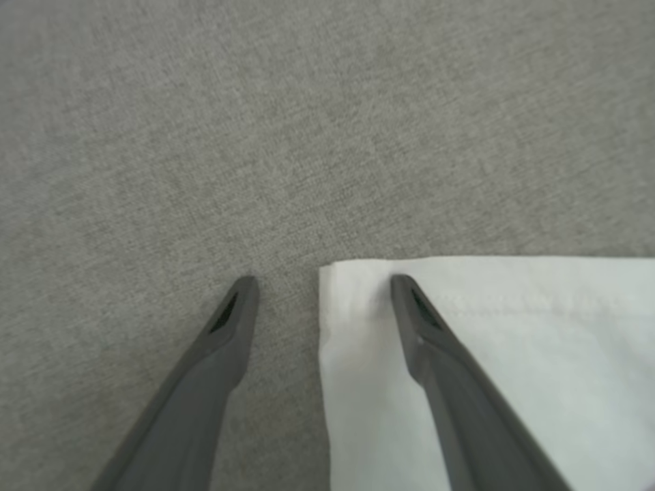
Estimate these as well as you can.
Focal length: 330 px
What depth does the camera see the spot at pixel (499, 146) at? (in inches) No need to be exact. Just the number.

4

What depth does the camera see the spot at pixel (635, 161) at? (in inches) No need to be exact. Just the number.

4

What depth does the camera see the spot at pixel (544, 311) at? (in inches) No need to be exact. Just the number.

4

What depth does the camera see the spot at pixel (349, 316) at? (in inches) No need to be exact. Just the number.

4

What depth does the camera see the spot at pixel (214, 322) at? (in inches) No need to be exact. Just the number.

3

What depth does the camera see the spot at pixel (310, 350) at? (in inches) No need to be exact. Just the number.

4

